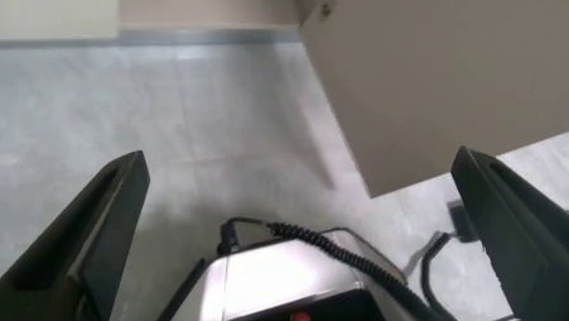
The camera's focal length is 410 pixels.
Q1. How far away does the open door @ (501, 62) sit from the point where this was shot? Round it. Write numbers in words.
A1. Fifty-three centimetres.

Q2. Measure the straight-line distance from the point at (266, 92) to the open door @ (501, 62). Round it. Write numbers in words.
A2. Fifty-three centimetres.

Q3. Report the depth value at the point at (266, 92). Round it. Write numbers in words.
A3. Ninety-six centimetres.

